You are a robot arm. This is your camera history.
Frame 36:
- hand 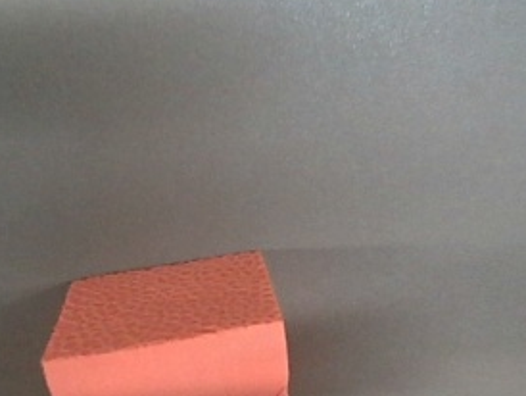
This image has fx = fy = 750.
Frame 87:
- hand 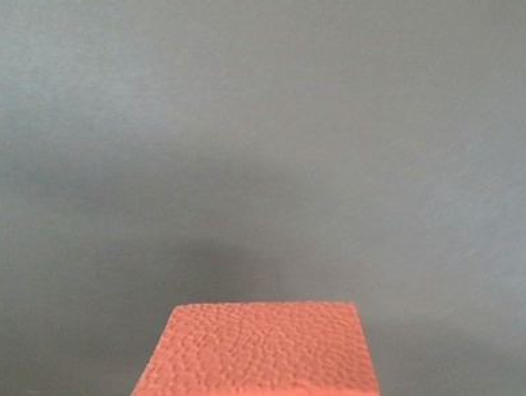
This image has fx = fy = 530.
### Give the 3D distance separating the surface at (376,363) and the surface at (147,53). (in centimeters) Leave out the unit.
19.3

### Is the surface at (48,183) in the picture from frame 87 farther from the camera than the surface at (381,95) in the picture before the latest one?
yes

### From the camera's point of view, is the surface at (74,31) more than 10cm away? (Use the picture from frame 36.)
yes

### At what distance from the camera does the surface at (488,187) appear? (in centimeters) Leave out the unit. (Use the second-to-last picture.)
22.8

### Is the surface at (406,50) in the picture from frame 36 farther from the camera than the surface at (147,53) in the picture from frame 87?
no

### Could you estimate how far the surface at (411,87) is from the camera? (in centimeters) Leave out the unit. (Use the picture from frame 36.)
21.9

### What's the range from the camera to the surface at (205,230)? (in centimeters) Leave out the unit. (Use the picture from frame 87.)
26.6

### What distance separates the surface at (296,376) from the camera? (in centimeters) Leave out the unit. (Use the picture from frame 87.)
13.1

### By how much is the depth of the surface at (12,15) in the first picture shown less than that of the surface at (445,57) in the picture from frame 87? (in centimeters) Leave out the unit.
5.2

